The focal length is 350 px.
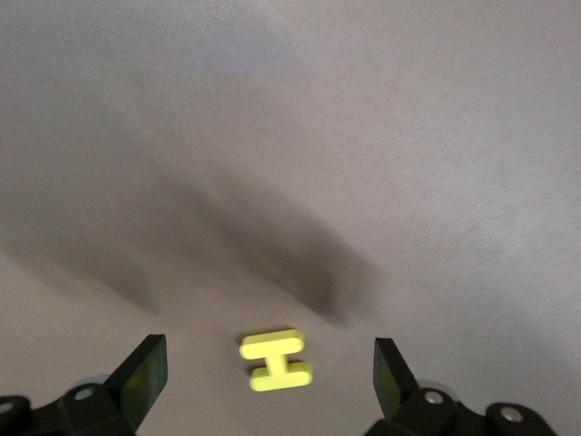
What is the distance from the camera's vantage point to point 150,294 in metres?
0.18

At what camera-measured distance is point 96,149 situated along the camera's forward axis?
0.16 m

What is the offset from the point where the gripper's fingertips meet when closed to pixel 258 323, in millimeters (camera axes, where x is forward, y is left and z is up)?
(15, 8, 10)

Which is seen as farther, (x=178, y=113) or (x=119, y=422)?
(x=178, y=113)

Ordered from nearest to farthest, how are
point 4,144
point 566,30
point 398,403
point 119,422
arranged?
point 119,422 < point 398,403 < point 566,30 < point 4,144

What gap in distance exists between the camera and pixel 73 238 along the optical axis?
17.3cm

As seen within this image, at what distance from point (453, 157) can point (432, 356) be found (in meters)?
0.10

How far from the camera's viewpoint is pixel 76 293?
0.18m

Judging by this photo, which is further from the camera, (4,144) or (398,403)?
(4,144)

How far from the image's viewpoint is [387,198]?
15.7 cm

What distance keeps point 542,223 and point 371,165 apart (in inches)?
3.20

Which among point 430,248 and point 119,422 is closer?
point 119,422

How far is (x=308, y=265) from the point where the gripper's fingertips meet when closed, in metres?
0.04

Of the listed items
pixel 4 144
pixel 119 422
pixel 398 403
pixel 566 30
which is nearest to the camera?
pixel 119 422

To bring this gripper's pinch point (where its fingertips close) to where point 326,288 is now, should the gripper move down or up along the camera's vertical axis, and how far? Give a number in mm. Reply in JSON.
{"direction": "up", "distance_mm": 30}

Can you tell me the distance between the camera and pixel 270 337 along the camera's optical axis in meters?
0.17

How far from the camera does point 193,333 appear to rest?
0.602 feet

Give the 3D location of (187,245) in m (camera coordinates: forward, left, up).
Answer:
(0.170, 0.051, -0.011)

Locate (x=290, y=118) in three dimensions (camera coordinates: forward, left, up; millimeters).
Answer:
(151, 1, 44)

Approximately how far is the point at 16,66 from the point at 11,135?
3.1 cm

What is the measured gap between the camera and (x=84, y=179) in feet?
0.54

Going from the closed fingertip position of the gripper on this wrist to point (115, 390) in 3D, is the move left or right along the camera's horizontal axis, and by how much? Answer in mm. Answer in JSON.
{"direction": "left", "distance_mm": 48}

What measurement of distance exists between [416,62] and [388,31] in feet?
0.05

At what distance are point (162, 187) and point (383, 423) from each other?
0.13m

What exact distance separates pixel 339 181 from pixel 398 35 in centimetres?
6.2

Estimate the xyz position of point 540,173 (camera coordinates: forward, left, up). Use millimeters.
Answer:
(150, -107, 21)

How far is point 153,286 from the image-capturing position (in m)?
0.18
